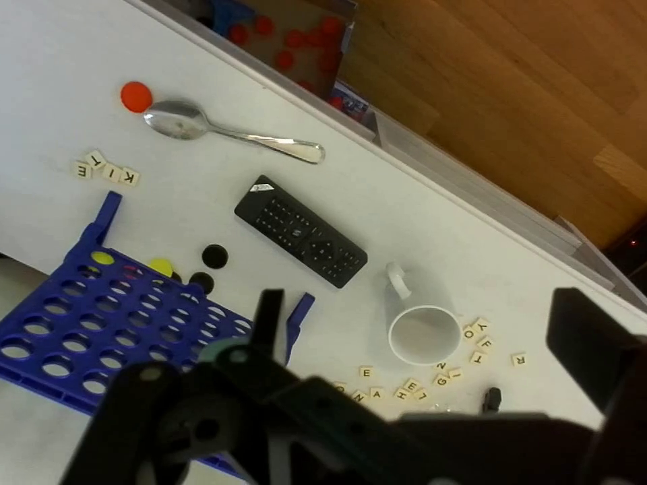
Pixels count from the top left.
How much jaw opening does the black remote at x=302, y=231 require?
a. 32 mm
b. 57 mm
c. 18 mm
b
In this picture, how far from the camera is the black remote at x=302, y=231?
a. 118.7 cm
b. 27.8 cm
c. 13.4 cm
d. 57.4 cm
d
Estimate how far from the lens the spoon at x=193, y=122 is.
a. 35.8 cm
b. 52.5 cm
b
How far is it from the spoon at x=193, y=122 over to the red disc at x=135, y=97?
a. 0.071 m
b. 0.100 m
a
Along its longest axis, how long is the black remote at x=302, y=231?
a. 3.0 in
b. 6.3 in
b
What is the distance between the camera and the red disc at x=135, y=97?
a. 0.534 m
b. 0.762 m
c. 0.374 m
a
